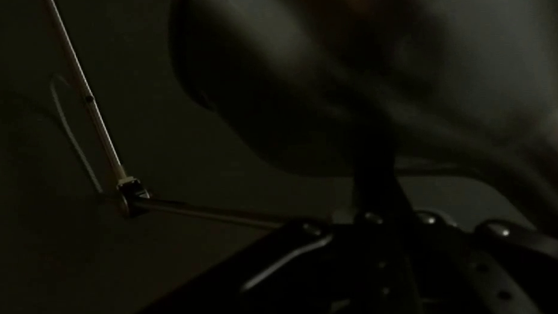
Question: What's the distance between pixel <296, 254> and pixel <126, 298>, in mm? Just the number.
Answer: 745

Question: What's the distance between pixel <61, 153> and pixel <38, 278>, in mm? Just the number.
Answer: 213

Question: What's the distance between pixel <94, 154> and pixel <18, 231>, in mm? Just the number.
Answer: 174

Question: camera to pixel <126, 298> distance pls
Report lengths in mm. Just the number.
Answer: 769

